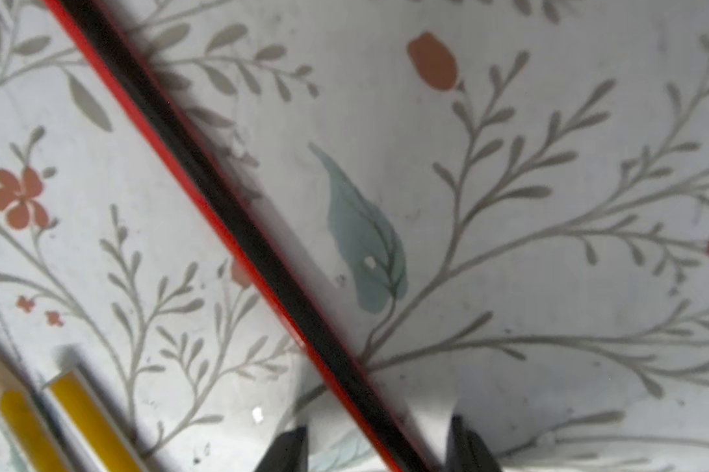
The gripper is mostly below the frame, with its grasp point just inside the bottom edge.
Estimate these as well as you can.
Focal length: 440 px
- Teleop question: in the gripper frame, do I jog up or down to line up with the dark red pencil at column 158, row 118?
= up
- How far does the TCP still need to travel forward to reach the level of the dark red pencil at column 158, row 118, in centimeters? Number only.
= 1.6
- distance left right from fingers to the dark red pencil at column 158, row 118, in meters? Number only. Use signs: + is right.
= -0.042
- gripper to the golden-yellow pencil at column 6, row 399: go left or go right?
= left
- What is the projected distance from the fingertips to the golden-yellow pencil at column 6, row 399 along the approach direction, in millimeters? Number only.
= 6
